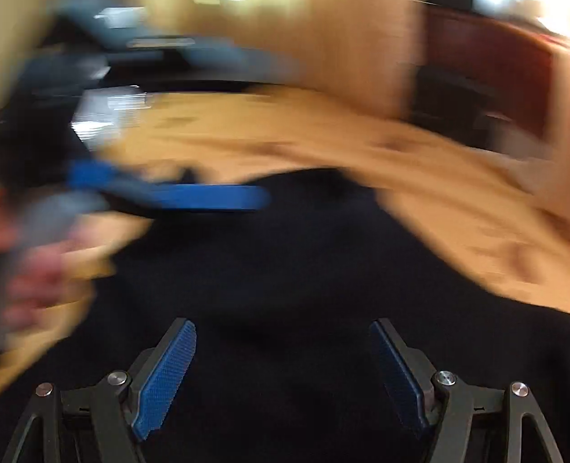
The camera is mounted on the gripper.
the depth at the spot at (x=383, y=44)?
About 23.6 cm.

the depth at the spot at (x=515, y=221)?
About 21.6 cm.

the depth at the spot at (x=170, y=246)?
About 20.0 cm.

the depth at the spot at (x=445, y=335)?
About 14.9 cm.

